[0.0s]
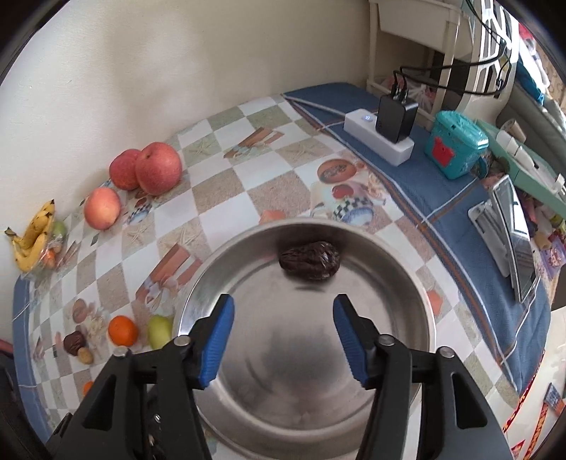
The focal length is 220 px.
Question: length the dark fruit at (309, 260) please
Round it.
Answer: Roughly 6 centimetres.

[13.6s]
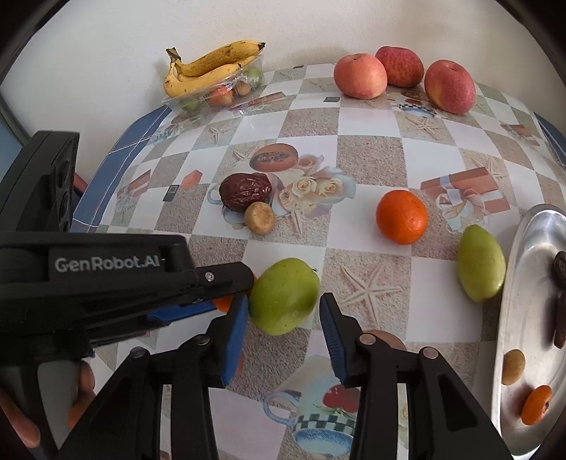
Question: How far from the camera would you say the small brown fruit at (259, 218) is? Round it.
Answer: Roughly 16 centimetres.

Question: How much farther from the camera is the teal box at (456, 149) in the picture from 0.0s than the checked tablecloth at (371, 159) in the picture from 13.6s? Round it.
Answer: 3 centimetres.

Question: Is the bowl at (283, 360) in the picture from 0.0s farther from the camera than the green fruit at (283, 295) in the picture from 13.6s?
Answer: Yes.

